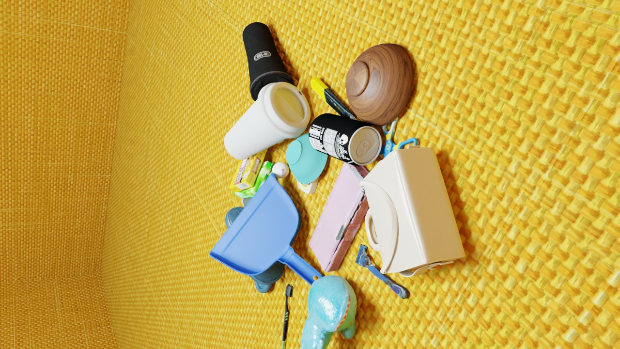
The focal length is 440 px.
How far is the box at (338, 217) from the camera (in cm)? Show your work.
Edges: (364, 167), (321, 266)
Physical size ≈ 21.8 cm
Apparent size = √((364 - 321)² + (266 - 167)²) = 108 px
Distance from the camera = focal length · physical size / apparent size = 440 · 21.8 / 108 = 88.8 cm
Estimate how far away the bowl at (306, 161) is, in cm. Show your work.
Edges: (289, 143), (319, 176)
Physical size ≈ 9.7 cm
Apparent size = √((319 - 289)² + (176 - 143)²) = 45 px
Distance from the camera = focal length · physical size / apparent size = 440 · 9.7 / 45 = 94.8 cm
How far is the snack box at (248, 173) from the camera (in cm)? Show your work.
Edges: (266, 149), (230, 189)
Physical size ≈ 13.7 cm
Apparent size = √((266 - 230)² + (189 - 149)²) = 54 px
Distance from the camera = focal length · physical size / apparent size = 440 · 13.7 / 54 = 111.6 cm
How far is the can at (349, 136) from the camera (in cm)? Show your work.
Edges: (309, 129), (381, 149)
Physical size ≈ 14.0 cm
Apparent size = √((381 - 309)² + (149 - 129)²) = 75 px
Distance from the camera = focal length · physical size / apparent size = 440 · 14.0 / 75 = 82.1 cm
